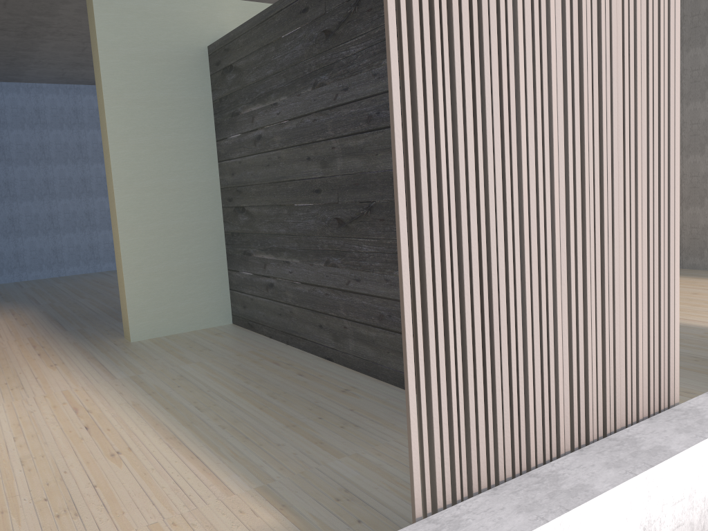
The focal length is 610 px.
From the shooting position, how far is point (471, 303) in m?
1.48

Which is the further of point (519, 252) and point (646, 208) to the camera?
point (646, 208)

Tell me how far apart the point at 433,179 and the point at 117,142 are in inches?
140

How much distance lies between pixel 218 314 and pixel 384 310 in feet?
6.94

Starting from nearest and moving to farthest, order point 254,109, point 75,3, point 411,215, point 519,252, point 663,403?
point 411,215 < point 519,252 < point 663,403 < point 254,109 < point 75,3

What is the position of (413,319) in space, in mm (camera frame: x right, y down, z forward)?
(138, 125, 1414)

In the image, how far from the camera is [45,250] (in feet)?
29.1

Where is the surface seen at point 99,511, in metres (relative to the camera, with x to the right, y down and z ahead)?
(-0.85, 0.82, 2.04)

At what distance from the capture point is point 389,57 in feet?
4.24

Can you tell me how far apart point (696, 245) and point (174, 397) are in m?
5.22

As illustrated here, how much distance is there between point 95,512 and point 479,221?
1.59 m

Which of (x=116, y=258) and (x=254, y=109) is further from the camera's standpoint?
(x=116, y=258)

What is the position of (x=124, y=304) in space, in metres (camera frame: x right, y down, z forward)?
(-1.69, 0.29, 4.52)

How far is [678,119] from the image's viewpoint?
1.88m

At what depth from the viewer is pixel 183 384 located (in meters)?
3.39

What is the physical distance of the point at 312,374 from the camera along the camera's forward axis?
3414 millimetres

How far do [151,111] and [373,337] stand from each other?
249 centimetres

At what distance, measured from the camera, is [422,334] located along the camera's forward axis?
1.37 metres

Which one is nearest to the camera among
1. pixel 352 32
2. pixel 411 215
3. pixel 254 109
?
pixel 411 215

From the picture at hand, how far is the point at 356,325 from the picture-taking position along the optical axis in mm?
3363

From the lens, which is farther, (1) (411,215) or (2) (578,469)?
(2) (578,469)

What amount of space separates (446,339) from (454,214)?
0.29 metres

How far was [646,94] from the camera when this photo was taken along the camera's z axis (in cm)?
178
